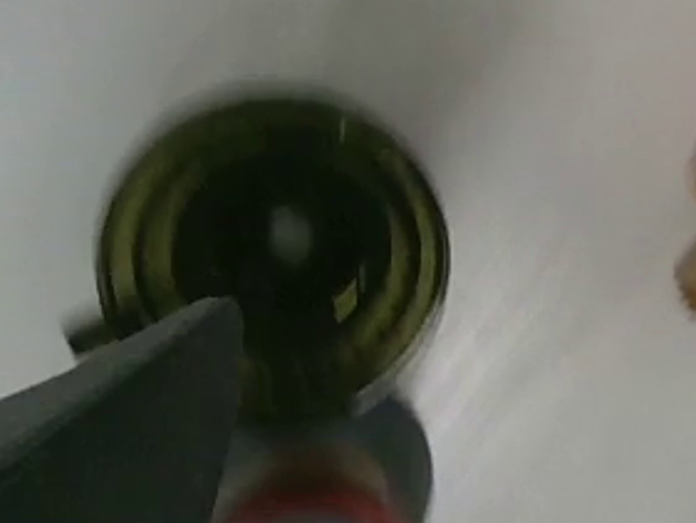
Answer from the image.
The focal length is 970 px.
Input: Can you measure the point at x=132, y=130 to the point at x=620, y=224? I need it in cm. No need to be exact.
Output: 19cm
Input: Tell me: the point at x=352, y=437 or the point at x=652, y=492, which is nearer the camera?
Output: The point at x=352, y=437
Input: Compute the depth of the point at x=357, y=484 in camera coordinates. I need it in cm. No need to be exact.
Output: 29cm
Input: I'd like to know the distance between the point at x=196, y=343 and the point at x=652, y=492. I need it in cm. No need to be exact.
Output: 31cm
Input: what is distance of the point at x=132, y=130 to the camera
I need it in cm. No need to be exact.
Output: 38cm
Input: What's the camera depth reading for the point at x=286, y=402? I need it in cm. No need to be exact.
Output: 31cm
